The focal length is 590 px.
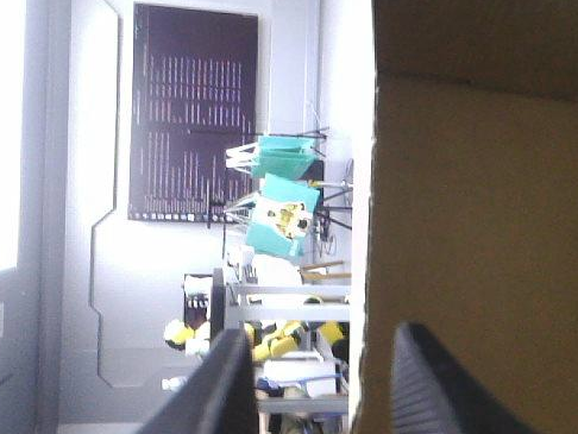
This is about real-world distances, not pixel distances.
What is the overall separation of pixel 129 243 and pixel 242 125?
1.428m

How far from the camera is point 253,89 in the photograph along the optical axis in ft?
16.870

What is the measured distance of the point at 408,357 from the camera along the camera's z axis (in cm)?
10.1

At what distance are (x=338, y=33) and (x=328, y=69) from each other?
0.309m

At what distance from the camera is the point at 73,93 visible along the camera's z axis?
503.9 cm

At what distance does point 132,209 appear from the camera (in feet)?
17.145

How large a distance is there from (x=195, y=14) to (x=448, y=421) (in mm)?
5287

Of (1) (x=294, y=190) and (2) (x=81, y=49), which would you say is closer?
(1) (x=294, y=190)

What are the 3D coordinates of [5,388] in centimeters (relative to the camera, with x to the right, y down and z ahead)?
(-201.6, 122.4, 435.4)

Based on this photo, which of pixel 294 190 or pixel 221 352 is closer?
pixel 221 352

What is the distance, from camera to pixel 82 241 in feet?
16.963

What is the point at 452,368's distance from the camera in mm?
96

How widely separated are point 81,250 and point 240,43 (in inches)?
88.36

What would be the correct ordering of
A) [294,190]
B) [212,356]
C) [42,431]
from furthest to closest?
[42,431] → [294,190] → [212,356]

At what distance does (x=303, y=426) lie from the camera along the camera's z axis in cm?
352.0

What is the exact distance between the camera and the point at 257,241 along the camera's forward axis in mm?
3480

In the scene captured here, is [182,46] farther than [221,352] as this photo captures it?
Yes

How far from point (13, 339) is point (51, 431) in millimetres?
1050

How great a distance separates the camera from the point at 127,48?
5025 millimetres

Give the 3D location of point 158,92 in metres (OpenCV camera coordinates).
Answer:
(-1.109, -1.070, 5.102)

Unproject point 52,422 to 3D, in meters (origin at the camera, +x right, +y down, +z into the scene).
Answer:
(-1.962, 1.719, 5.071)

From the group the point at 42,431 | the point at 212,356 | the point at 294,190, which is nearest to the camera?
the point at 212,356

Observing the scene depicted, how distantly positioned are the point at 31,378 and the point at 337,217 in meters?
2.809
